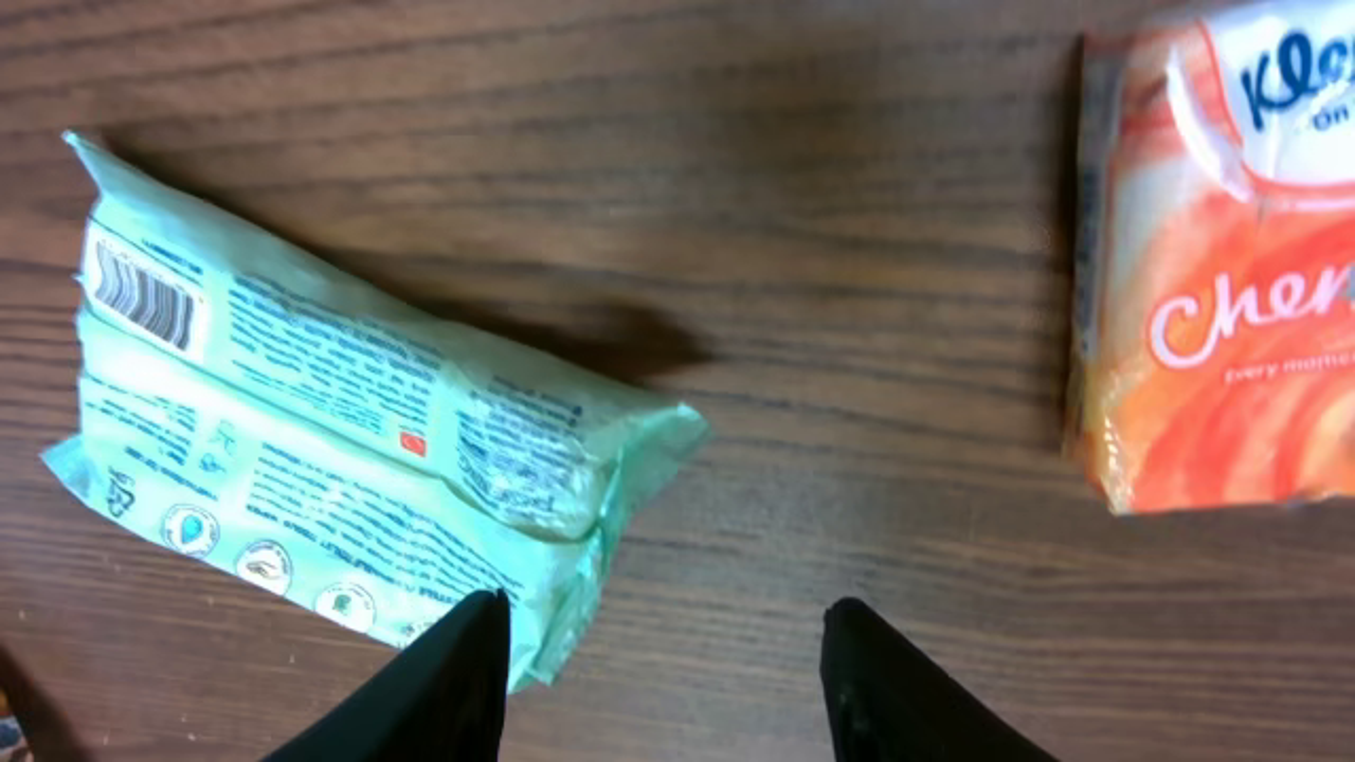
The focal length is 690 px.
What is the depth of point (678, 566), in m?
0.16
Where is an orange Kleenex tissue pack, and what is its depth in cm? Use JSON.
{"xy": [1212, 392], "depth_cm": 10.1}
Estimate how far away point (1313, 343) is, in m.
0.10
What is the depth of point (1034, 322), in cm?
12.6
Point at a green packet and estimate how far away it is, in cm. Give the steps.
Pixel: (377, 458)
Opposite edges: (76, 321), (611, 559)
Span in pixels = sqrt((611 - 76)^2 + (559 - 321)^2) = 586 px
Actual span ≈ 11.6 cm
Depth = focal length * actual span / span in pixels = 690 * 11.6 / 586 = 13.7 cm
